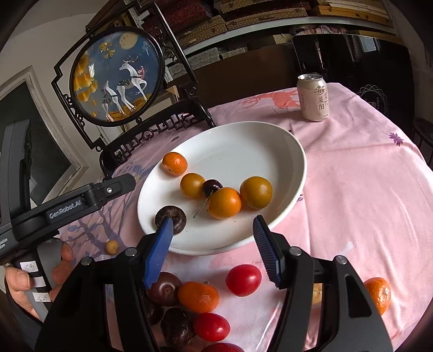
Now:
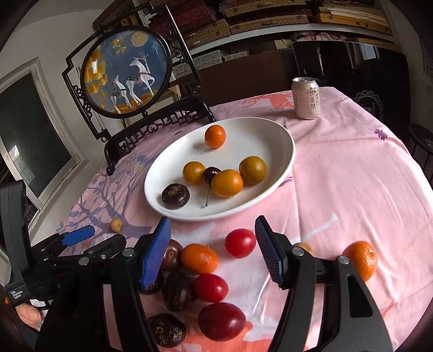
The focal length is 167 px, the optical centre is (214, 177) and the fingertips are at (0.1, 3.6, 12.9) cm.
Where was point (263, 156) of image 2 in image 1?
[269, 168]
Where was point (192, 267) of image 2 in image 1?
[190, 307]
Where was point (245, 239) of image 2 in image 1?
[249, 277]
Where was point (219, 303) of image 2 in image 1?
[220, 343]
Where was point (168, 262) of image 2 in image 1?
[165, 298]
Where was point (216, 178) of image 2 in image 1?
[215, 197]
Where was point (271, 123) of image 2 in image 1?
[276, 128]
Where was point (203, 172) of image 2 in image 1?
[202, 186]
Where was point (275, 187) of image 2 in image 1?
[283, 212]
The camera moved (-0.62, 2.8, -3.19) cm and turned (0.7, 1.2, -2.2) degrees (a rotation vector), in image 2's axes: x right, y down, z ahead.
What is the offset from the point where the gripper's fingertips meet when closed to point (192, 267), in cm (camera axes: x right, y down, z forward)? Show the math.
In image 1: (190, 307)
Lens distortion: too large to triangulate
Depth ≈ 14.3 cm
Right of the camera ≈ -2.1 cm
Down from the camera ≈ 8.7 cm
From the fingertips = (right, down, depth) - fingertips = (-2.1, 8.7, 14.3) - (0.1, 3.6, 12.9) = (-2.2, 5.1, 1.4) cm
Between the fingers? no
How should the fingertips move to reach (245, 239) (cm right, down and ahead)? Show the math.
In image 1: (249, 277)
Lens distortion: too large to triangulate
Depth ≈ 15.1 cm
Right of the camera ≈ 3.0 cm
Down from the camera ≈ 6.0 cm
From the fingertips = (right, down, depth) - fingertips = (3.0, 6.0, 15.1) - (0.1, 3.6, 12.9) = (2.9, 2.4, 2.2) cm
Between the fingers? no
